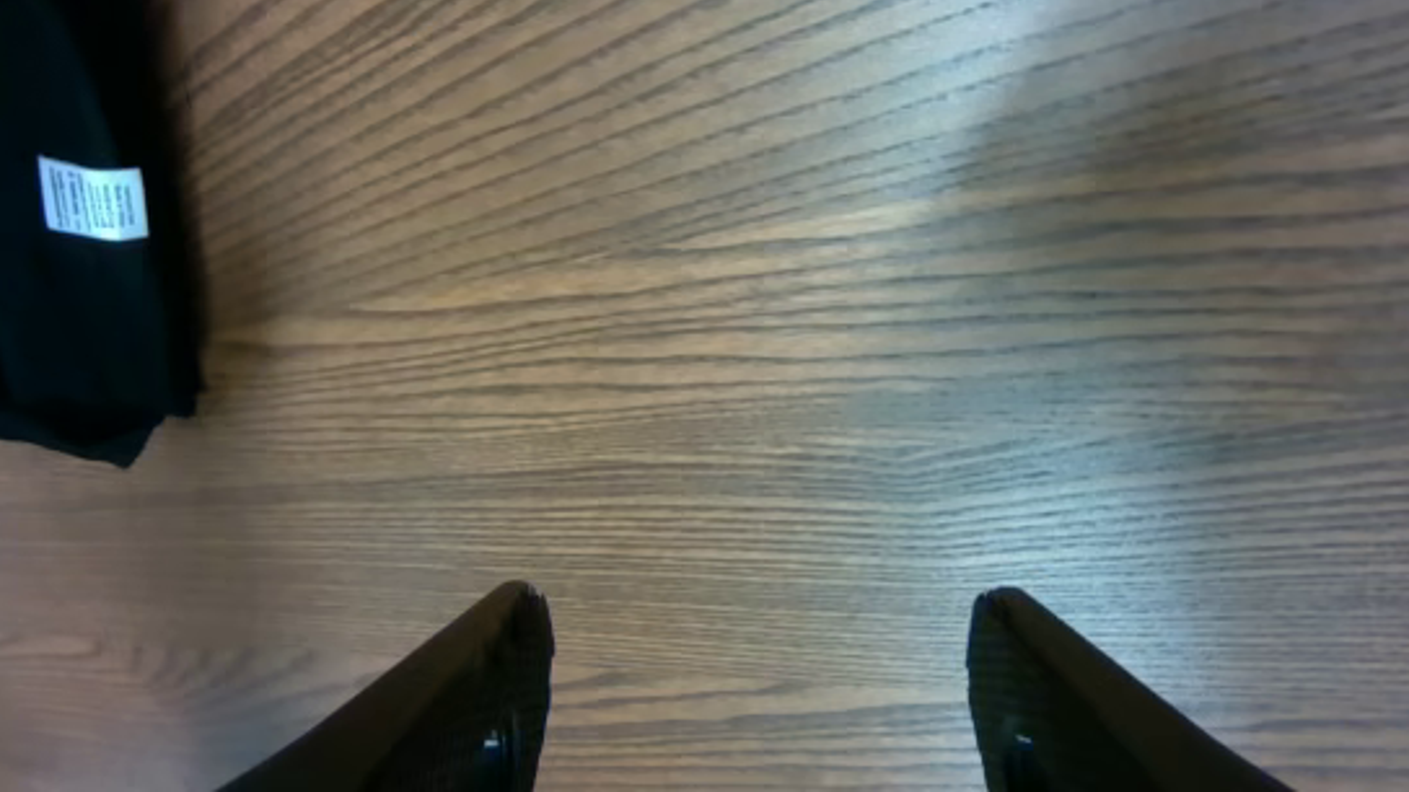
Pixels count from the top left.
How wide should I open the fingers to get around the small white label?
Options: 0.019m | 0.035m | 0.010m | 0.065m
Answer:
0.035m
